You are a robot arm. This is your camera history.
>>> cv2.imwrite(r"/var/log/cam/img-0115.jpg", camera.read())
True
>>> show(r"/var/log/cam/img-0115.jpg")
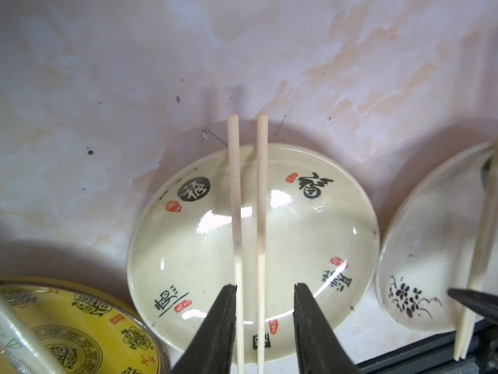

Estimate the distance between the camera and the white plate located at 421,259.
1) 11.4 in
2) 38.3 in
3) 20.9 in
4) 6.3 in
4) 6.3 in
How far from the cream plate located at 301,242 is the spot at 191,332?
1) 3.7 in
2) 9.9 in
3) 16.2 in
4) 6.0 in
1) 3.7 in
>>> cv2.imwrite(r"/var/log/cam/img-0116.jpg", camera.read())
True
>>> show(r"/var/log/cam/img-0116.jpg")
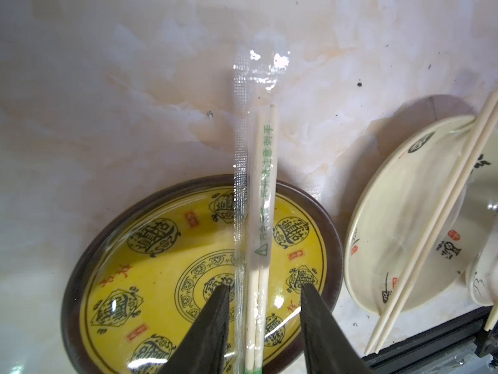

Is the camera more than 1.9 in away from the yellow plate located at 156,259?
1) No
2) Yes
2) Yes
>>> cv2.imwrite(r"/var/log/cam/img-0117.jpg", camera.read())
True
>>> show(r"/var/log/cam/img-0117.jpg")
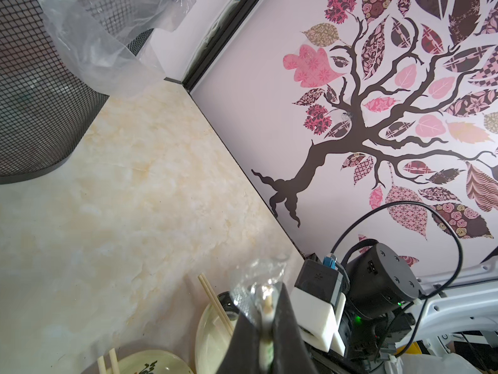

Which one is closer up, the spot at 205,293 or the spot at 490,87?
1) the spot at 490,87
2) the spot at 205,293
2) the spot at 205,293
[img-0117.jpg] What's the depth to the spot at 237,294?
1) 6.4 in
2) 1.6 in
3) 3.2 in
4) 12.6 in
3) 3.2 in
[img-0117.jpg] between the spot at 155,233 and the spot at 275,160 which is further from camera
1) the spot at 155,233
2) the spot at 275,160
2) the spot at 275,160
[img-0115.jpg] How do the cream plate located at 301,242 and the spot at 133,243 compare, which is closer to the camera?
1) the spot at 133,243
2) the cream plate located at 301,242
1) the spot at 133,243
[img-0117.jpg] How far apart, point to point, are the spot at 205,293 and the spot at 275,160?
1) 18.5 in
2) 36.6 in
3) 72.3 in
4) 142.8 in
1) 18.5 in
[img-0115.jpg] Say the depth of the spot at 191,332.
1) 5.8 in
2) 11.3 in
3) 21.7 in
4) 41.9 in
1) 5.8 in
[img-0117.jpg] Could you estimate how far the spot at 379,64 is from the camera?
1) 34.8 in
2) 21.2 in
2) 21.2 in
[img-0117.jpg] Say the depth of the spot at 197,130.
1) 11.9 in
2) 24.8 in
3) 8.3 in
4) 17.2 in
2) 24.8 in
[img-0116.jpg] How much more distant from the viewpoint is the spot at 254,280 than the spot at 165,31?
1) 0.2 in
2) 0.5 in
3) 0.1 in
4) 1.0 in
4) 1.0 in
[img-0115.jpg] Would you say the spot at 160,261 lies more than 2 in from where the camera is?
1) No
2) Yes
2) Yes
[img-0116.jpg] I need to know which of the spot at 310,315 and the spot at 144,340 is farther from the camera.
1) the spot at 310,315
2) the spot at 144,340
2) the spot at 144,340
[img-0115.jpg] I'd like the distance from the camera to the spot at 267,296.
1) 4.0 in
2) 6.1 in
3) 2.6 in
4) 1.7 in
2) 6.1 in
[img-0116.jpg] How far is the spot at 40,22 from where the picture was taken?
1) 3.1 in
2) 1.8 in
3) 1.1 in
1) 3.1 in
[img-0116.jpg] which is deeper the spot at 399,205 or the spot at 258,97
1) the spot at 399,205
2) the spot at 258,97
1) the spot at 399,205
